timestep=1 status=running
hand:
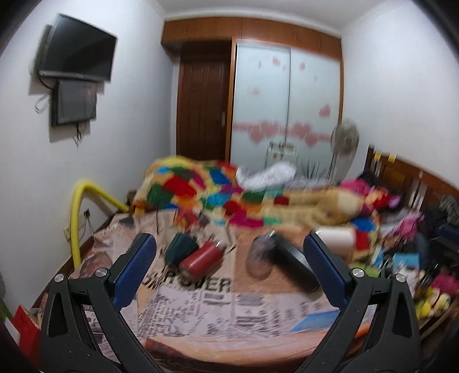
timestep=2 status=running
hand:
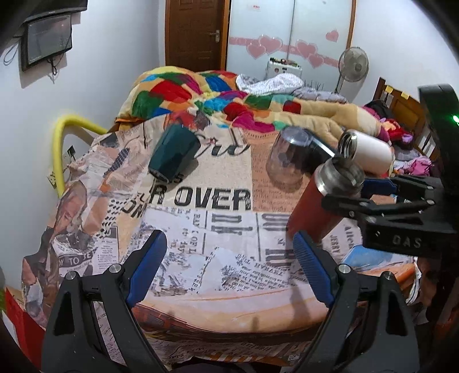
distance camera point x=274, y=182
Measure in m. 0.30
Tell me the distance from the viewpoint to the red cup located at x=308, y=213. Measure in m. 0.18
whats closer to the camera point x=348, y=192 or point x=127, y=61 point x=348, y=192
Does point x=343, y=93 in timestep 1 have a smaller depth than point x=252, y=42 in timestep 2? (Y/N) N
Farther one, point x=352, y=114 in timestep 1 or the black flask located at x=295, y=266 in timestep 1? point x=352, y=114 in timestep 1
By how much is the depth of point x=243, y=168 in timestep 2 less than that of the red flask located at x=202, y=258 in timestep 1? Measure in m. 0.07
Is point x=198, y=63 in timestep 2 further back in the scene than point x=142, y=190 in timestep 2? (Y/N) Y
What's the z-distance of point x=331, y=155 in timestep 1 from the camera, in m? 2.16
